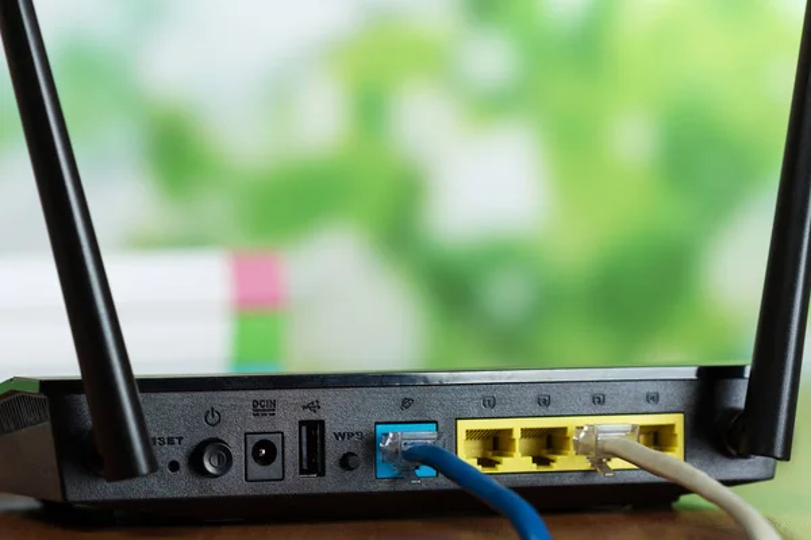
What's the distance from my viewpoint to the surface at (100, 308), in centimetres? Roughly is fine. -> Depth: 39 centimetres.
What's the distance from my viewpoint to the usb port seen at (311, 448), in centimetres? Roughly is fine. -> Depth: 41 centimetres.
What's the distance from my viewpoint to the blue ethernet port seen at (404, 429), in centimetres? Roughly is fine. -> Depth: 41 centimetres.
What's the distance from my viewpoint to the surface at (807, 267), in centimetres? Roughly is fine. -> Depth: 42 centimetres.
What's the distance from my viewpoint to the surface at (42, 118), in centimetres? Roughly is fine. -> Depth: 39 centimetres.
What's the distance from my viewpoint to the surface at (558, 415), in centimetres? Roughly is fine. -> Depth: 42 centimetres.
